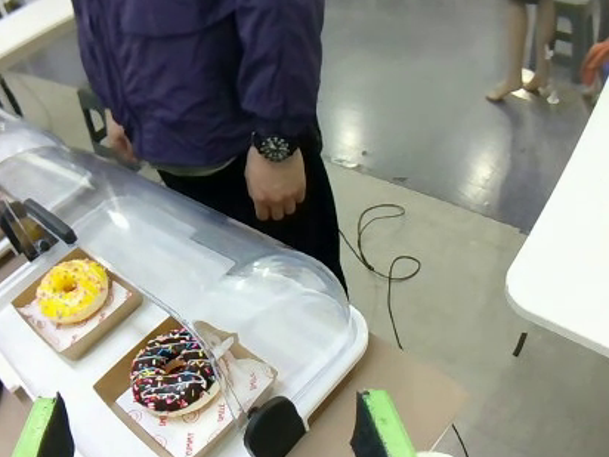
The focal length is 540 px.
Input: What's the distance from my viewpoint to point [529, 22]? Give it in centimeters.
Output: 222.7cm
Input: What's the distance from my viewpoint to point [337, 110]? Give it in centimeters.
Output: 264.5cm
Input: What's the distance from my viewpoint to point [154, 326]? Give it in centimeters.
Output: 58.3cm
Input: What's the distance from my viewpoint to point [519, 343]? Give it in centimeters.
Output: 144.2cm
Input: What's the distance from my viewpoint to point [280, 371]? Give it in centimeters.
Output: 51.6cm
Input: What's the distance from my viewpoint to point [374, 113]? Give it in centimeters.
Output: 257.3cm
